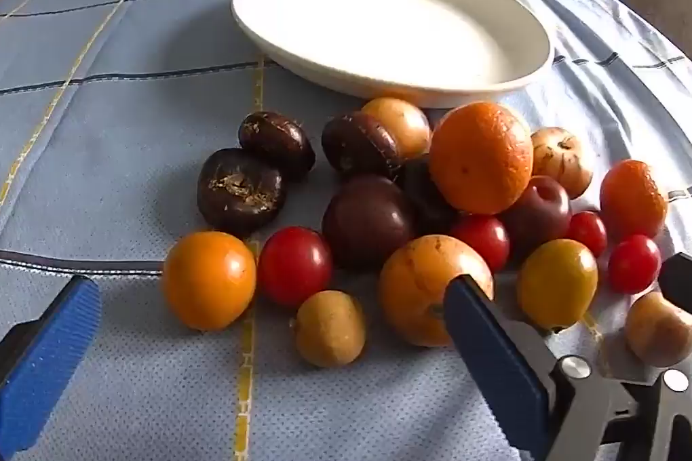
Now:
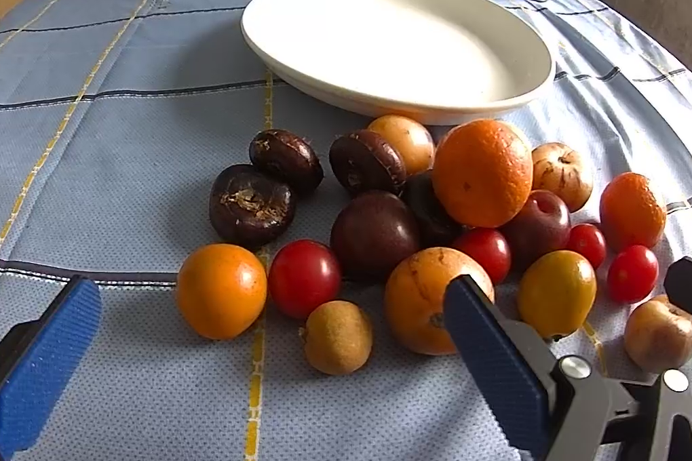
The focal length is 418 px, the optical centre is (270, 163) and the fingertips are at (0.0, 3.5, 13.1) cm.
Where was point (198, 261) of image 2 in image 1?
[186, 249]
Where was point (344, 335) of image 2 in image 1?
[336, 327]
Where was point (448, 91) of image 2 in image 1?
[444, 73]
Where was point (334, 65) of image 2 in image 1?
[327, 46]
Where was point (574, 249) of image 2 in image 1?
[575, 237]
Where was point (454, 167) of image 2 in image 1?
[451, 151]
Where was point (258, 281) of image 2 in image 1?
[247, 270]
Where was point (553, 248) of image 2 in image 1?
[554, 236]
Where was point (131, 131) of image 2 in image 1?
[119, 115]
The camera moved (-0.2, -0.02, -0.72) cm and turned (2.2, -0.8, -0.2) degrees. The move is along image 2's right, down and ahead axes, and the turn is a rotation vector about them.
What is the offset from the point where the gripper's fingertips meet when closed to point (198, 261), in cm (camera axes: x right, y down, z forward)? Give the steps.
Match in image 1: (186, 249)
Lens distortion: small
Corrected for the turn = (186, 249) rotated by (-2.2, 0.8, 0.2) degrees = (191, 265)
Shift in x = 191 - 198 = -7 px, too small to triangulate
Depth by eye: about 15.6 cm
Right of the camera: about -2.8 cm
Down from the camera: about 3.8 cm
Offset = (right, down, depth) - fingertips = (-2.8, 3.8, 15.6) - (0.0, 3.5, 13.1) = (-2.8, 0.3, 2.5) cm
Is that point where the fingertips would close? no
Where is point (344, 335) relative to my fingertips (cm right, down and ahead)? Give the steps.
Match in image 1: (336, 327)
Lens distortion: too large to triangulate
Depth by eye: about 14.1 cm
Right of the camera: about 2.7 cm
Down from the camera: about 6.3 cm
Offset = (right, down, depth) - fingertips = (2.7, 6.3, 14.1) - (0.0, 3.5, 13.1) = (2.7, 2.8, 1.0) cm
Is that point where the fingertips would close? no
